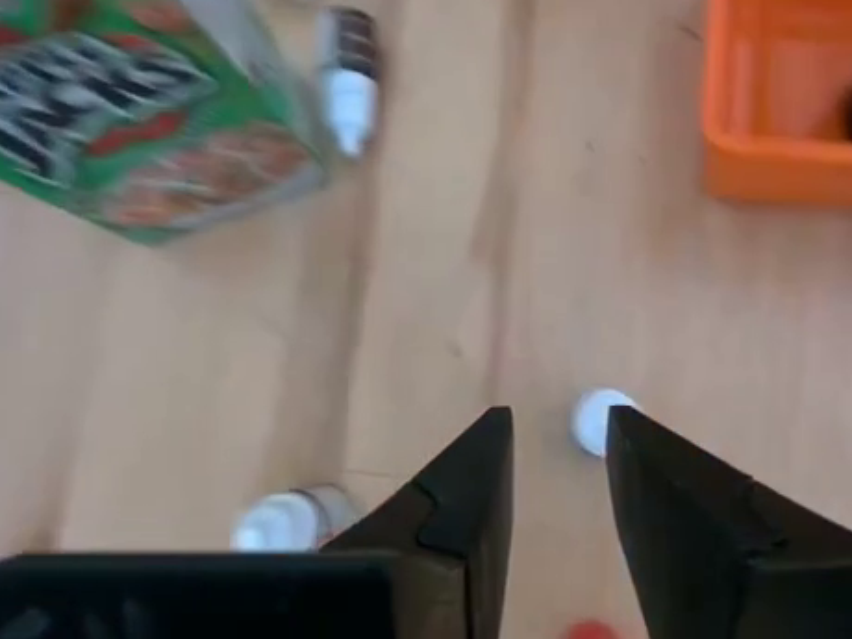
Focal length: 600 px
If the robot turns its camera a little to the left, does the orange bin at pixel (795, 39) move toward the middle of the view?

No.

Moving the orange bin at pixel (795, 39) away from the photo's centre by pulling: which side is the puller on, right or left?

Right.

